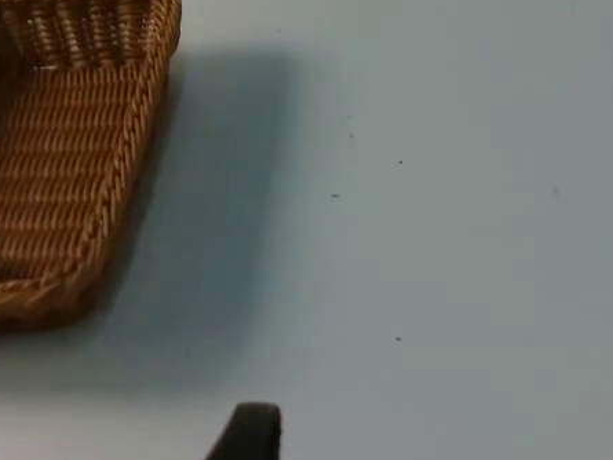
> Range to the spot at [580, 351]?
43.2 centimetres.
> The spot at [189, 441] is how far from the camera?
42.9 centimetres.
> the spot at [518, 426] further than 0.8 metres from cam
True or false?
False.
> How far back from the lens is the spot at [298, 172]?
55.5 centimetres.
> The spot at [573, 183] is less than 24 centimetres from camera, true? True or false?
False.
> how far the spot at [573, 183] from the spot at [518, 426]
17.2 centimetres.
